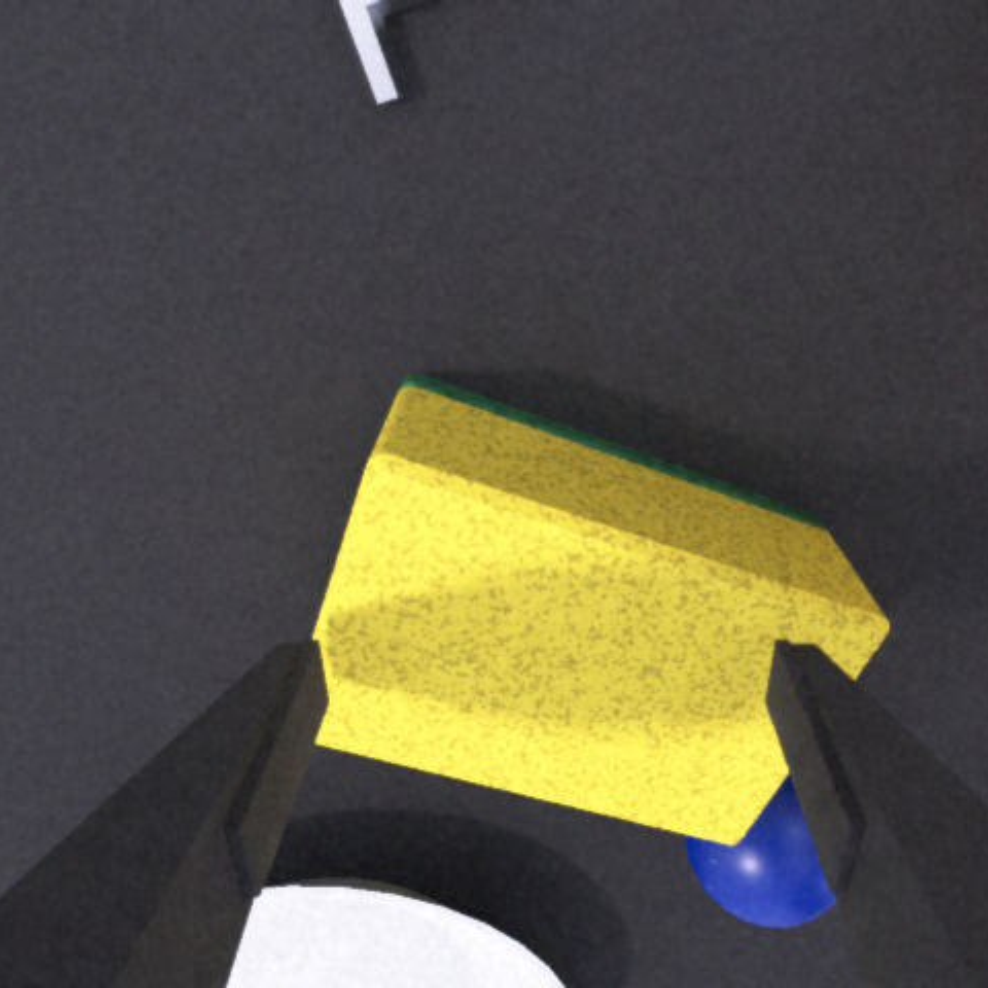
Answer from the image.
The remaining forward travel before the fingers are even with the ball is 0.4 inches.
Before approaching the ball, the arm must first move 1.8 inches right and 2.6 inches down.
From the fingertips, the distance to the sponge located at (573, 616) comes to 0.4 inches.
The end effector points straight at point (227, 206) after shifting 2.2 inches left and 2.6 inches up.
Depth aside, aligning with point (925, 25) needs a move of 2.5 inches right and 3.7 inches up.
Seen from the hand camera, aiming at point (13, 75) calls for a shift up.
